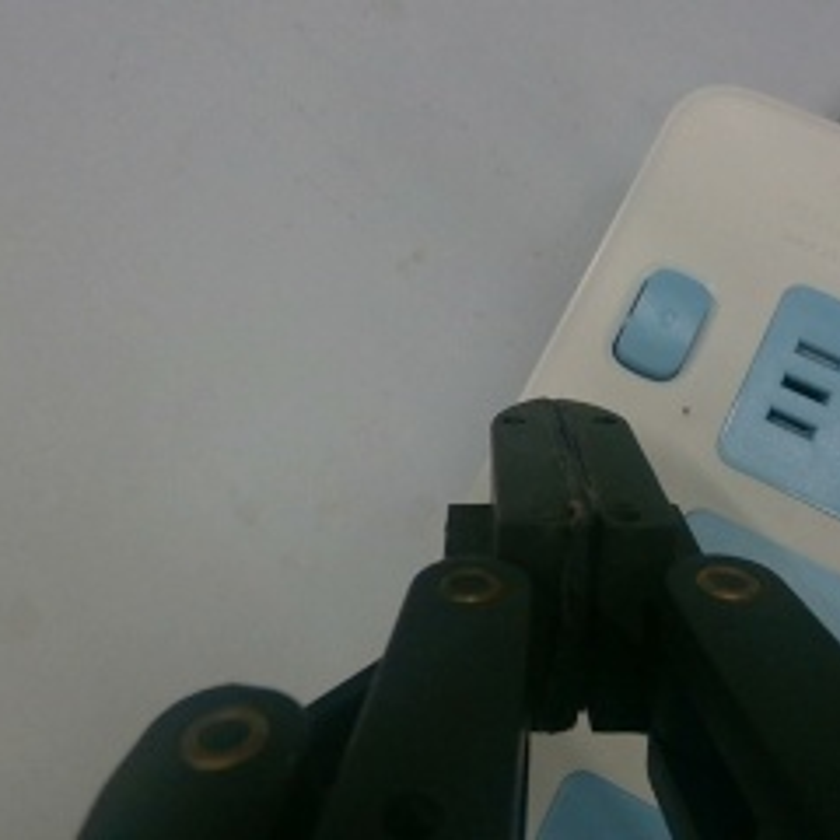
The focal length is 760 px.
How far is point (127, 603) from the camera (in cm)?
14.7
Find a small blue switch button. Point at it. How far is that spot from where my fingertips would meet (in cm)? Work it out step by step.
Where the fingertips would meet: pixel (545, 463), depth ≈ 11.2 cm
Small blue switch button: pixel (673, 302), depth ≈ 12.4 cm
Forward = object depth − fingertip depth = 12.4 − 11.2 = 1.2 cm
Right of the fingertips ≈ 2.2 cm
Down from the fingertips ≈ -2.6 cm
Distance = √(forward² + right² + down²) = √(1.2² + 2.2² + (-2.6)²) = 3.6 cm
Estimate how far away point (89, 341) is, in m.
0.162
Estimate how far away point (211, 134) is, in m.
0.174
